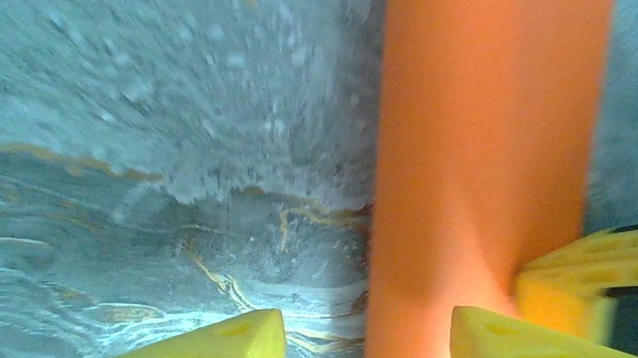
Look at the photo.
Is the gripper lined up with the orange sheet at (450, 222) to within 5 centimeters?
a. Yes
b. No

a. Yes

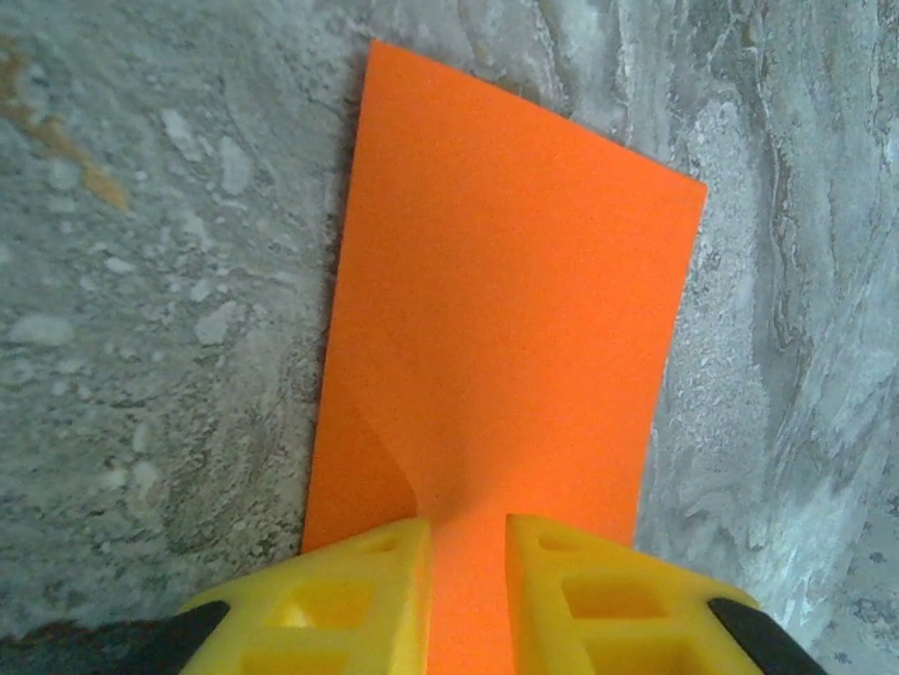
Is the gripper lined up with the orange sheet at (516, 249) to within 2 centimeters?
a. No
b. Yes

a. No

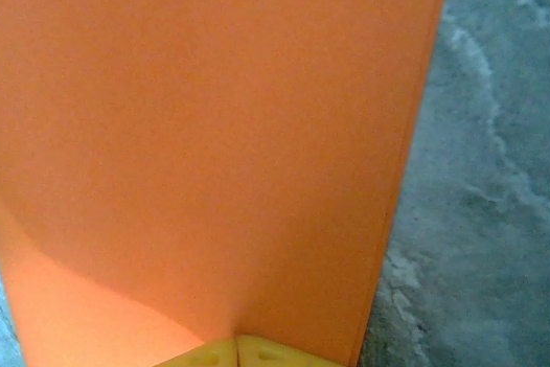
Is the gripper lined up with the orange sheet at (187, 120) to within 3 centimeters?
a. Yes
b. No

b. No

